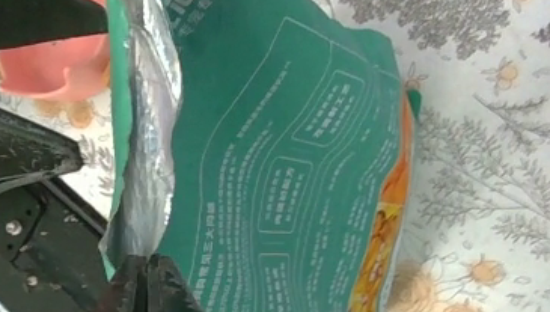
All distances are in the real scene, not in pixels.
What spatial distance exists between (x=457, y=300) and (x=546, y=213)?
0.080 meters

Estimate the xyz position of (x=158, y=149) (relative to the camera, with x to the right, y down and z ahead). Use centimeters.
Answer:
(-2.6, -0.1, 14.3)

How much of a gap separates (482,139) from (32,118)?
1.294ft

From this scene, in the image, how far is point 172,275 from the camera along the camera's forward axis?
0.396 ft

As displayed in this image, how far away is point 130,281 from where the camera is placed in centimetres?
11.6

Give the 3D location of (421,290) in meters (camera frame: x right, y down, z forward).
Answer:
(0.099, 0.094, 0.479)

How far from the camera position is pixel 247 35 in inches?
8.29

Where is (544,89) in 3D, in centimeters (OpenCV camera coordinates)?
(17.2, -4.2, 46.5)

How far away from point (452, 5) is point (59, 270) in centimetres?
39.2

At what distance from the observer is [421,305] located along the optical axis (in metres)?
0.478

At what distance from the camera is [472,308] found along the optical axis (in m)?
0.467

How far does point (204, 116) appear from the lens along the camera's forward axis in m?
0.193

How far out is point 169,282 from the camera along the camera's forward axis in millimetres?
116

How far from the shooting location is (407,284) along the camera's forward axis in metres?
0.481

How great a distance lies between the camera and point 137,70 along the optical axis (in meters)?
0.144

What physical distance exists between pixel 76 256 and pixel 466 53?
360mm
